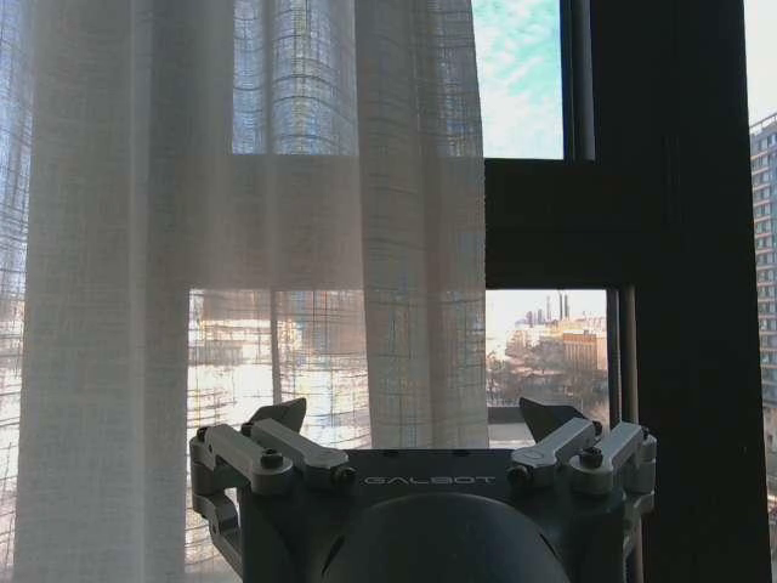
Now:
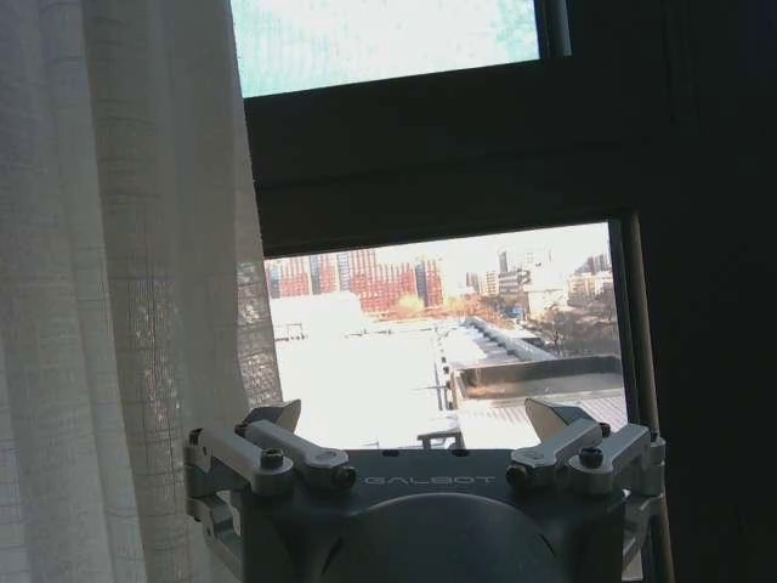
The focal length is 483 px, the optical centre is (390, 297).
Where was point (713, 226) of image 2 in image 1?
[687, 303]
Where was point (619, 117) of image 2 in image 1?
[626, 212]
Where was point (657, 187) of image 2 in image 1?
[649, 269]
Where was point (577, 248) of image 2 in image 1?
[582, 308]
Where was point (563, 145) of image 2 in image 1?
[583, 228]
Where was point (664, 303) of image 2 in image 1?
[649, 358]
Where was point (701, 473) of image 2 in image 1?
[668, 495]
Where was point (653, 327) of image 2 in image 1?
[640, 376]
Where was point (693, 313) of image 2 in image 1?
[670, 368]
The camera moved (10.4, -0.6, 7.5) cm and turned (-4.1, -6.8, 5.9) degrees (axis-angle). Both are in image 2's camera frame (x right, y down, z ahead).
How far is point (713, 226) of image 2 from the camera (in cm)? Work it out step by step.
Match in image 1: (687, 303)
Lens distortion: small
With the camera's turn undone = (687, 303) rotated by (4.1, 6.8, -5.9) degrees = (771, 231)
Parallax in x = 771 - 713 = 58 px
Pixels from centre = 771 - 390 = 381 px
Depth = (focal length × move right - pixels from centre × move ahead) / parallax = (483 × 10.4 - 381 × 7.5) / 58 = (5023.2 - 2857.5) / 58 = 2165.7 / 58 = 37.3 cm
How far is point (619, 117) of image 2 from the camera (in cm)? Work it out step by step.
Match in image 1: (626, 212)
Lens distortion: small
With the camera's turn undone = (626, 212) rotated by (4.1, 6.8, -5.9) degrees = (694, 139)
Parallax in x = 694 - 619 = 75 px
Pixels from centre = 694 - 390 = 304 px
Depth = (focal length × move right - pixels from centre × move ahead) / parallax = (483 × 10.4 - 304 × 7.5) / 75 = (5023.2 - 2280) / 75 = 2743.2 / 75 = 36.6 cm
